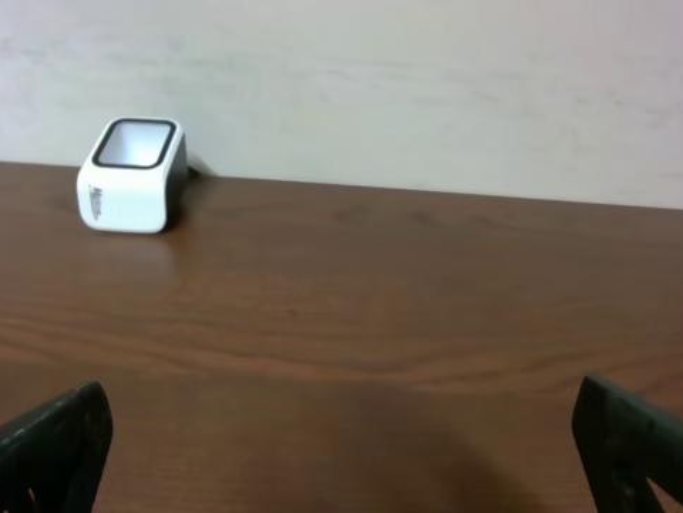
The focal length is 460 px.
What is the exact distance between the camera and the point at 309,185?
59.5cm

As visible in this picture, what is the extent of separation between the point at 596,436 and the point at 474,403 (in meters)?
0.230

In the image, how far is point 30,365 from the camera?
31.1 centimetres

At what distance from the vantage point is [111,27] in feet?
1.695

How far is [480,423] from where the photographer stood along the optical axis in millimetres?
294

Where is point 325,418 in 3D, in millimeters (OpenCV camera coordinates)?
(-10, 102, 290)

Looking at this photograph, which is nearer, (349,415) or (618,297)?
(349,415)

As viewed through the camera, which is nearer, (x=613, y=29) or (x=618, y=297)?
(x=618, y=297)

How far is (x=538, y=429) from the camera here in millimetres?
293

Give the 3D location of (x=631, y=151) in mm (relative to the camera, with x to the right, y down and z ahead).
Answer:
(359, -130, 573)

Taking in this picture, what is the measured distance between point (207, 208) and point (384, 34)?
0.279 m

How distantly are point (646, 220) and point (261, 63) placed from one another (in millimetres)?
508

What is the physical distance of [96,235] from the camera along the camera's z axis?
1.506 feet

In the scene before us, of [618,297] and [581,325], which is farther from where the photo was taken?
[618,297]

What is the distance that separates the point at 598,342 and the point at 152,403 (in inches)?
13.16

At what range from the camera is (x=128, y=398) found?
0.961 ft

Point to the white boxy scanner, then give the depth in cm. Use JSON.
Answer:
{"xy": [134, 177], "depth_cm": 44.1}

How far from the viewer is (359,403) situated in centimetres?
30.1
